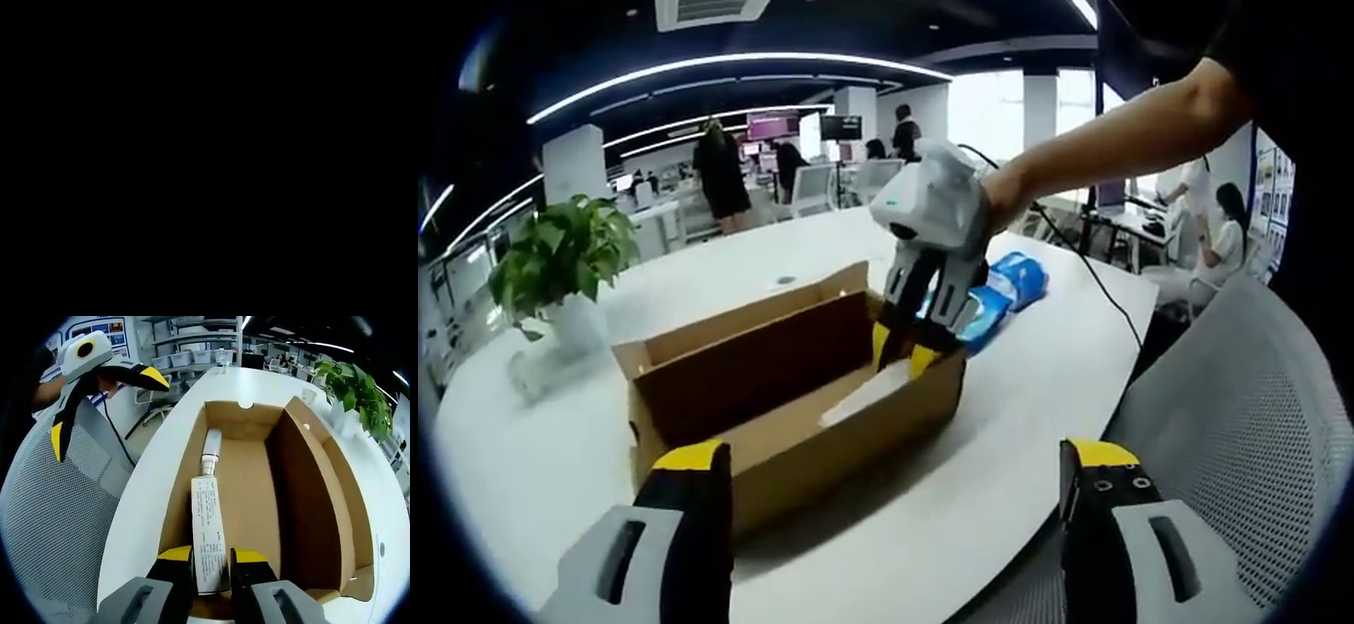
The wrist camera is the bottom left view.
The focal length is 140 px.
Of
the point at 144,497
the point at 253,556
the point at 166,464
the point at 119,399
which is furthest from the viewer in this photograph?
the point at 119,399

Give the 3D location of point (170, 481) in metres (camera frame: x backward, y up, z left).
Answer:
(-0.234, -0.019, 0.059)

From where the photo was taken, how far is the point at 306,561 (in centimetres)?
10.1

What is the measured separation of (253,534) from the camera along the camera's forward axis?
0.535ft

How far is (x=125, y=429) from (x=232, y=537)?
204.0 cm

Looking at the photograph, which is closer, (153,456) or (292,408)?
(292,408)

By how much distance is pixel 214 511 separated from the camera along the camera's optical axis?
0.12m

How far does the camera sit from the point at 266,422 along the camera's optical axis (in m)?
0.25

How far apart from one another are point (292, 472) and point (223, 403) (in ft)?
0.55

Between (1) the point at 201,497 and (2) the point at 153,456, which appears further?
(2) the point at 153,456

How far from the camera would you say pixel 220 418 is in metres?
0.26

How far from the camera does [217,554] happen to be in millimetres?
98

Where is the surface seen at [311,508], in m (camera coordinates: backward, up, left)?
(-0.122, -0.042, -0.124)

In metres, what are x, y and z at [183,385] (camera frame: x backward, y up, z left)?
(-2.113, 1.475, 0.397)

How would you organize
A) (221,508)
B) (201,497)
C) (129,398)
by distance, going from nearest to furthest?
1. (201,497)
2. (221,508)
3. (129,398)

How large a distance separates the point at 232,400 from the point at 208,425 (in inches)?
10.26

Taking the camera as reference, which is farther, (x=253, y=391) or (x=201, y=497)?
(x=253, y=391)

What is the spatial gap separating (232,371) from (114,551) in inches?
49.44

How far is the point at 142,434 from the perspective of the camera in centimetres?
178.2

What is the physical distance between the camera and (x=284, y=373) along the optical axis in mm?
3316

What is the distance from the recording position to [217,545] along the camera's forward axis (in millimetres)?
103

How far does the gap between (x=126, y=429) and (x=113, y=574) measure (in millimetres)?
2006

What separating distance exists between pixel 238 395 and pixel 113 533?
577mm
